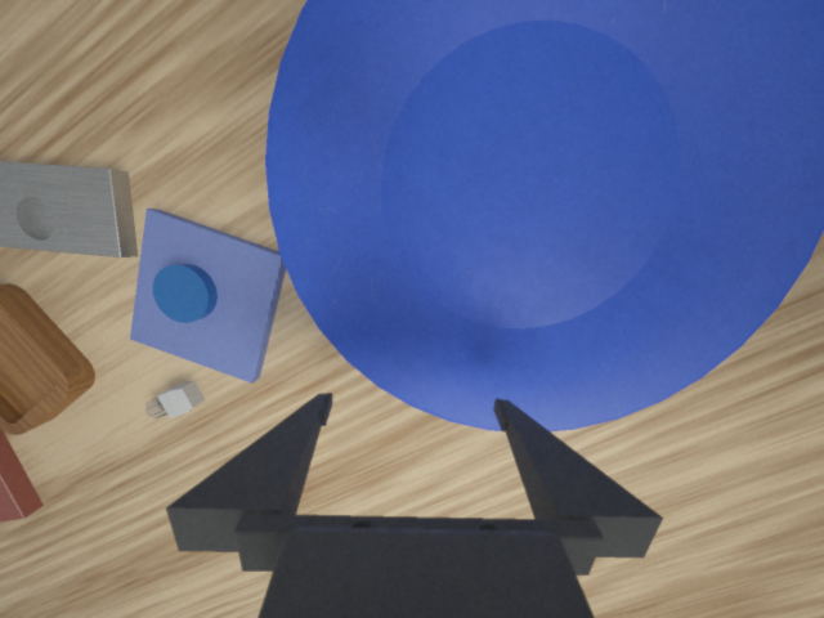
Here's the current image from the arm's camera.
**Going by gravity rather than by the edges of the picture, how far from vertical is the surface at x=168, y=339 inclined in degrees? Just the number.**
90

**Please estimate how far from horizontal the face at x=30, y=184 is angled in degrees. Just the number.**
0

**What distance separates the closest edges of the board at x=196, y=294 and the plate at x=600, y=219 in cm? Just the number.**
1.3

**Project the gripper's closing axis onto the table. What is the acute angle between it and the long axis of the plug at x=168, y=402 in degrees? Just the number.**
25

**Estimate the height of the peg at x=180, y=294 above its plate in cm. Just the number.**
0.8

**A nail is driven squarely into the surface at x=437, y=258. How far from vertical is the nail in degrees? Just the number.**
0

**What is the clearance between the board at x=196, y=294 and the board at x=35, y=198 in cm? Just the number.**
0.9

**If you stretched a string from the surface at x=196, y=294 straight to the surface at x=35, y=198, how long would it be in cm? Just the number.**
11.3

